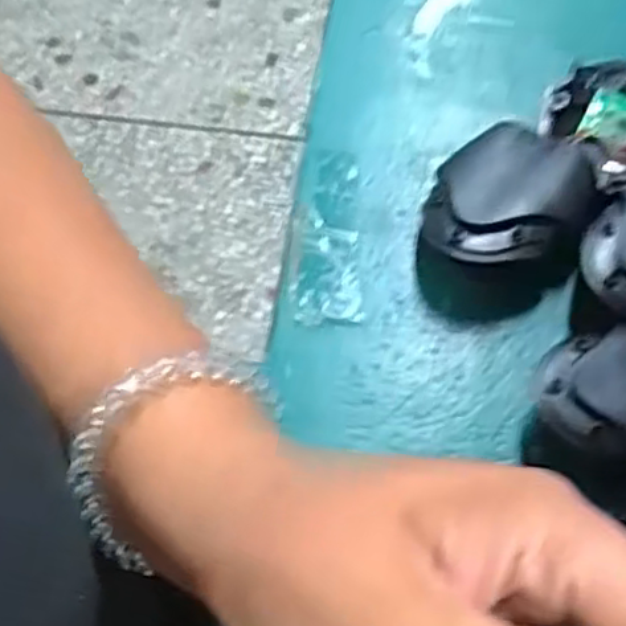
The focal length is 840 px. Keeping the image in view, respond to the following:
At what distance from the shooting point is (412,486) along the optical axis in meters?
0.172

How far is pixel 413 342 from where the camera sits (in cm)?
29.8

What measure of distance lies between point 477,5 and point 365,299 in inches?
5.52

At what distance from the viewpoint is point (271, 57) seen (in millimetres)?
1382

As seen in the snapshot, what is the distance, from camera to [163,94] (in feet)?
4.391

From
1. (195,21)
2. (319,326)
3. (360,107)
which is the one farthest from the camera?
(195,21)

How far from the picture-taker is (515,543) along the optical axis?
0.165 meters

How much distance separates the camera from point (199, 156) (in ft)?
4.298

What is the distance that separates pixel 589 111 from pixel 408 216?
79 mm

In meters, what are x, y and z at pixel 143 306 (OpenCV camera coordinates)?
(-0.048, -0.001, 0.246)

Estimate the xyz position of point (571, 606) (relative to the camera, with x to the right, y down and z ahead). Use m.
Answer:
(0.052, 0.059, 0.161)

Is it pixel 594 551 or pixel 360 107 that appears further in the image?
pixel 360 107

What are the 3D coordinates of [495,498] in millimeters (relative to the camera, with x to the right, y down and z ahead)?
(38, 38, 169)

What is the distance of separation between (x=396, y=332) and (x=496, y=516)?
13.7 cm

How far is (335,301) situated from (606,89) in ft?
0.428

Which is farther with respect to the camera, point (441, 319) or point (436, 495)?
point (441, 319)

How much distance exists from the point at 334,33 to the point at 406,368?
0.508 feet

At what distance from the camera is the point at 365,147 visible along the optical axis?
33.4 cm

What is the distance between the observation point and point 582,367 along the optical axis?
260 millimetres

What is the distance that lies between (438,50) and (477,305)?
11.1 centimetres

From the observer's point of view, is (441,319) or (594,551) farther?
(441,319)

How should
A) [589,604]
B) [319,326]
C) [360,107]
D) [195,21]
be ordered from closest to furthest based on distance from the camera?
1. [589,604]
2. [319,326]
3. [360,107]
4. [195,21]

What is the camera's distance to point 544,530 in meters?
0.165
